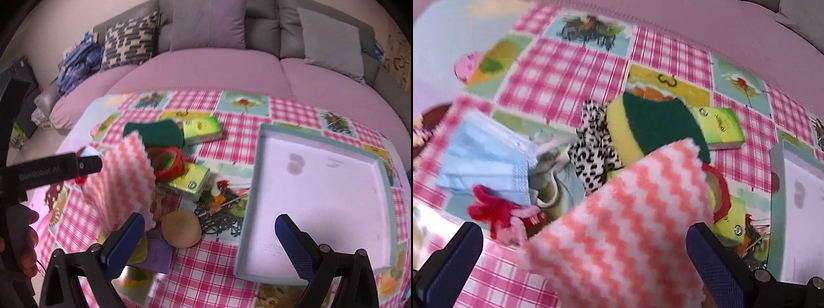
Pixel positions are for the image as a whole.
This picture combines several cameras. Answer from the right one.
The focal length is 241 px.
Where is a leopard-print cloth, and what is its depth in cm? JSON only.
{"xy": [593, 153], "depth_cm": 18.1}
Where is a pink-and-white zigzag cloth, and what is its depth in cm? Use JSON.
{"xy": [624, 246], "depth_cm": 14.5}
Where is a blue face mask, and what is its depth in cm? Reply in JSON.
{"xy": [485, 157], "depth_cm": 19.0}
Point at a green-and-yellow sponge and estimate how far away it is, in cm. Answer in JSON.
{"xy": [656, 122], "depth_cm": 18.9}
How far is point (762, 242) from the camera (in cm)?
20.5
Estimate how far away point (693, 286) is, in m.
0.131
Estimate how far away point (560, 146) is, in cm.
22.3
